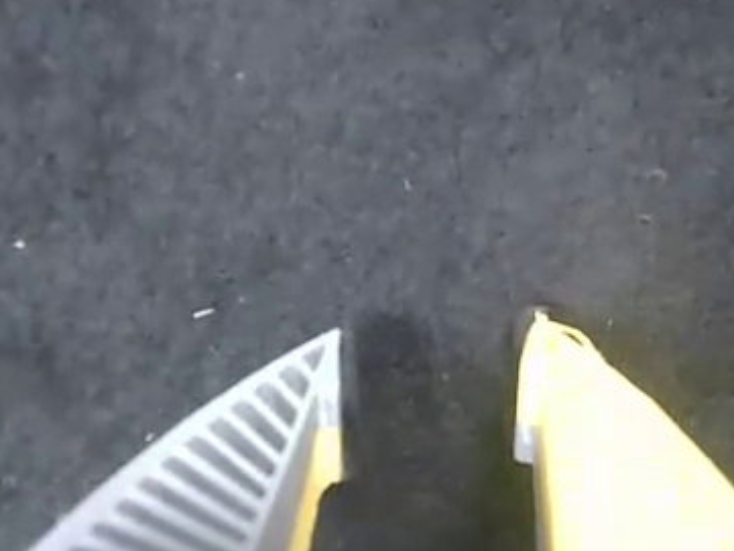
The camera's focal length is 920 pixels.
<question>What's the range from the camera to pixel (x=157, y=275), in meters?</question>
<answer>approximately 0.123 m</answer>
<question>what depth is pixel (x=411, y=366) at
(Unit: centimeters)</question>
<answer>approximately 12.7 cm</answer>
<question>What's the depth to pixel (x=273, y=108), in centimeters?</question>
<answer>approximately 11.9 cm</answer>
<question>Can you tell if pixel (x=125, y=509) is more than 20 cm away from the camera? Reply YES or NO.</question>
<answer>NO</answer>
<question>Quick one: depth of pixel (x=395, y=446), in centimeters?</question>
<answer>approximately 12.9 cm</answer>
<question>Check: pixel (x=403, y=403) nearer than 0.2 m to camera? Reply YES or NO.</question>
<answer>YES</answer>
